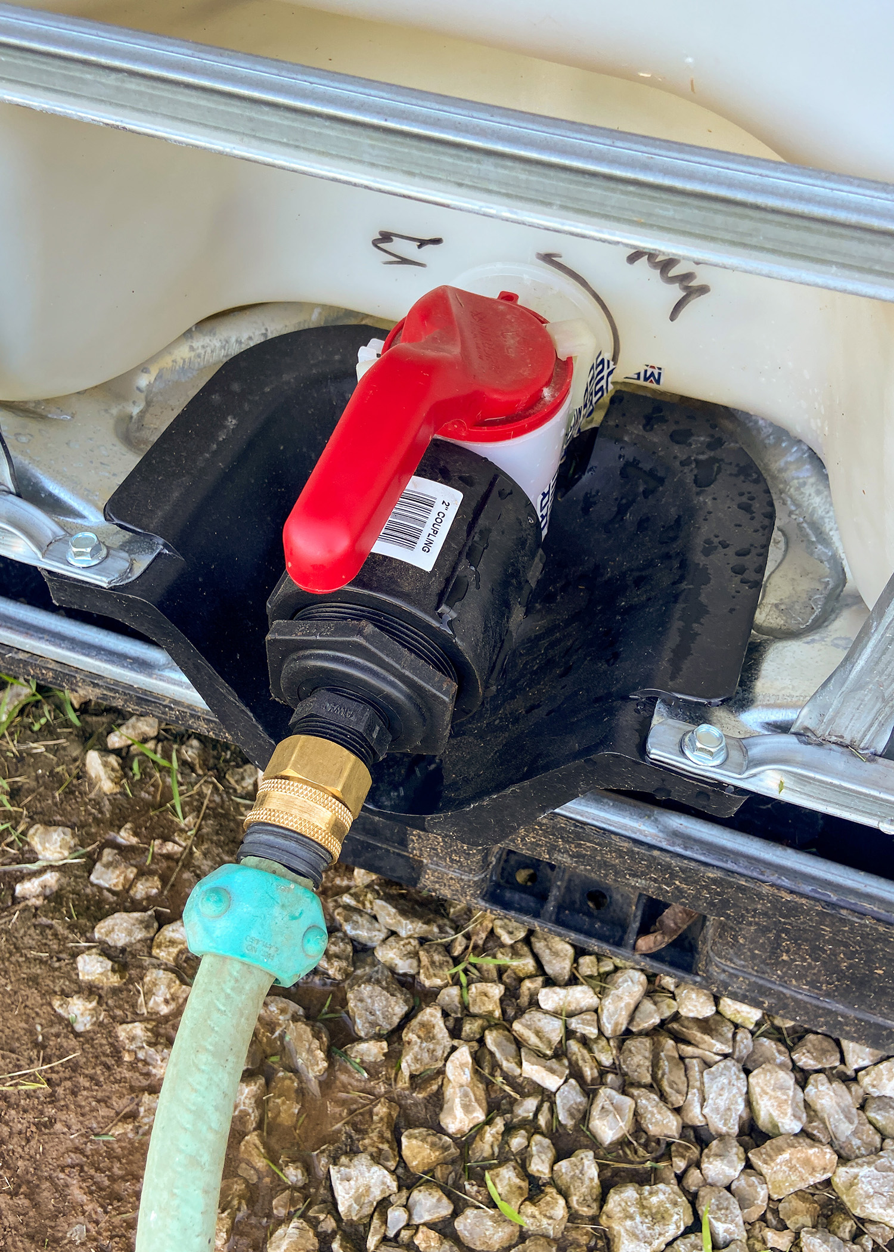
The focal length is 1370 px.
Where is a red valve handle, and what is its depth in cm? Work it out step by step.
Location: (408, 412)
Edge pixels: (286, 567), (521, 307)
Apparent size = sqrt((521 - 286)**2 + (567 - 307)**2) = 350 px
Physical size ~ 10.9 cm
Depth = focal length * physical size / apparent size = 1370 * 10.9 / 350 = 42.7 cm
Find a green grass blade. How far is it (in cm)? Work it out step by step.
Location: (176, 785)
Edge pixels: (171, 747), (182, 823)
Apparent size = sqrt((182 - 171)**2 + (823 - 747)**2) = 77 px
Physical size ~ 3.4 cm
Depth = focal length * physical size / apparent size = 1370 * 3.4 / 77 = 60.5 cm
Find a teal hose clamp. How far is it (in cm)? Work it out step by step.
Location: (257, 922)
Edge pixels: (188, 899), (326, 944)
Apparent size = sqrt((326 - 188)**2 + (944 - 899)**2) = 145 px
Physical size ~ 4.2 cm
Depth = focal length * physical size / apparent size = 1370 * 4.2 / 145 = 39.7 cm
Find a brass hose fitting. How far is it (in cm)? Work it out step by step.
Location: (312, 790)
Edge pixels: (258, 796), (371, 783)
Apparent size = sqrt((371 - 258)**2 + (796 - 783)**2) = 114 px
Physical size ~ 3.5 cm
Depth = focal length * physical size / apparent size = 1370 * 3.5 / 114 = 42.1 cm
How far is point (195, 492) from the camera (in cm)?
51.3
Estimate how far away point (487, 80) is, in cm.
48.1
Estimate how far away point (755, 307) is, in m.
0.504
